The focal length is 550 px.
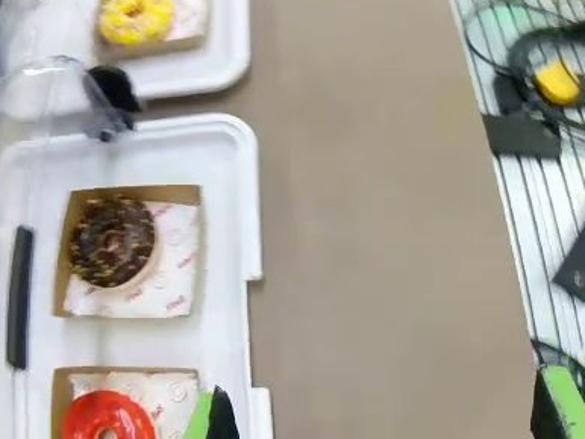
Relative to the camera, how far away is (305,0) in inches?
25.48

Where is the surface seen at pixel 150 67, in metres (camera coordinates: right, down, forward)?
(-0.164, -0.174, 0.602)

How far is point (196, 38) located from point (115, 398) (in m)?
0.392

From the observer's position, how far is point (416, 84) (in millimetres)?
587

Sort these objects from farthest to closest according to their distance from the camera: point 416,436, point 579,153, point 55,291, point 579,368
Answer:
point 579,153
point 579,368
point 55,291
point 416,436

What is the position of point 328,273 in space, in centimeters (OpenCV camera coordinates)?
(3.3, 5.0, 51.3)

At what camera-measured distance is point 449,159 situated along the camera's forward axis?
550mm

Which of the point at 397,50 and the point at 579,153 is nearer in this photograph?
the point at 397,50

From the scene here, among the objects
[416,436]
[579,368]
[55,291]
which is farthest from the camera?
[579,368]

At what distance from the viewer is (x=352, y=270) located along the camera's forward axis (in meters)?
0.513

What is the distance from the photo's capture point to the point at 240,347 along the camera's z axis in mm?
479

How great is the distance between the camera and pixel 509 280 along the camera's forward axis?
1.627 feet

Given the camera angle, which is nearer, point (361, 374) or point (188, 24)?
point (361, 374)

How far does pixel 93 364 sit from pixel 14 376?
0.588 feet

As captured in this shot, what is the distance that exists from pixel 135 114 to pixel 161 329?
0.818 feet

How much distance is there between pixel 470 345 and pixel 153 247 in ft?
1.020

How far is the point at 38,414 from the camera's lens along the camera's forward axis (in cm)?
47.3

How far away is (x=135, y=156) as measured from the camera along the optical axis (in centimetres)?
56.8

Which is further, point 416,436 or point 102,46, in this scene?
point 102,46

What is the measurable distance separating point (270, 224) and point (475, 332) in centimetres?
22.1

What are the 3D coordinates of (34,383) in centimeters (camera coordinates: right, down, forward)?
(-25.7, 15.9, 48.5)

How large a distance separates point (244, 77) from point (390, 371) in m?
0.354

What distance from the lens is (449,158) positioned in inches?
21.64
